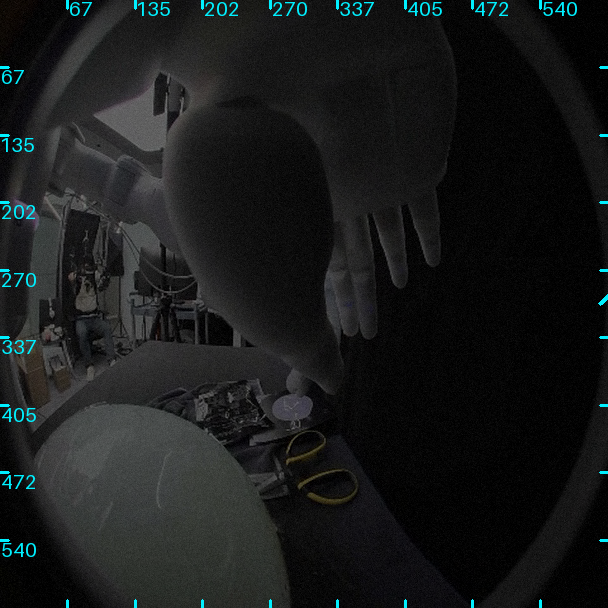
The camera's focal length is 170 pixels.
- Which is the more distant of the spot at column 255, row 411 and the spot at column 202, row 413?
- the spot at column 255, row 411
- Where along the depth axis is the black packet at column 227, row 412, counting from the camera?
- 31.3 cm
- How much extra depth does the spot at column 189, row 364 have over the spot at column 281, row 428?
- 15.2 cm
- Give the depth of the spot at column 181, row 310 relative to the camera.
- 115.1 cm
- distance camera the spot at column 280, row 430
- 30.2 cm
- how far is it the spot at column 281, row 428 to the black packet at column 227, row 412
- 12.0 cm
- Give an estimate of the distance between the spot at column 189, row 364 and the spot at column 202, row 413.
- 25.1 cm
